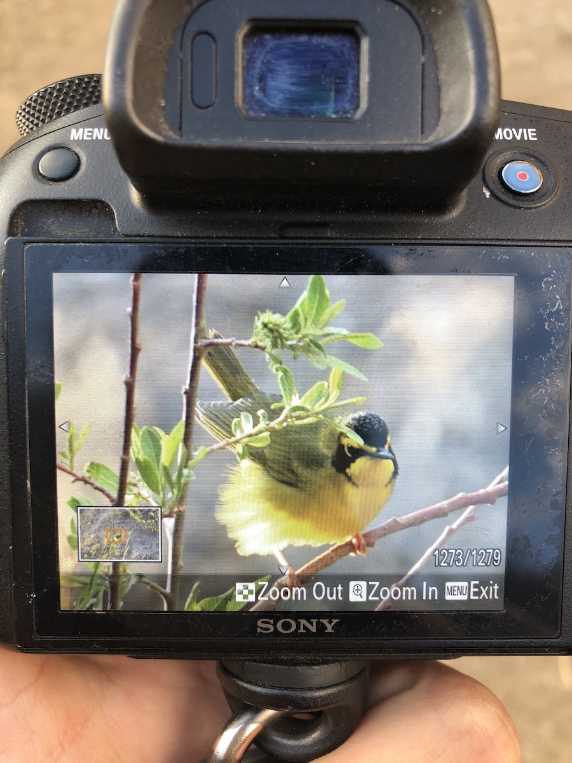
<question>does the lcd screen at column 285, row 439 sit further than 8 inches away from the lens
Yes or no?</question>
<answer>No</answer>
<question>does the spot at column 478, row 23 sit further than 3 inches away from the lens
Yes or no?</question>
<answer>Yes</answer>
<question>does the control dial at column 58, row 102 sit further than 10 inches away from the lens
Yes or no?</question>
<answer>No</answer>
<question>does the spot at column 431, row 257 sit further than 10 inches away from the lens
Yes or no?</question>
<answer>No</answer>
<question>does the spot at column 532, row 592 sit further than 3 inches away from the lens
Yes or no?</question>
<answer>Yes</answer>
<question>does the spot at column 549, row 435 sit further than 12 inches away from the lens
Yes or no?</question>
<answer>No</answer>
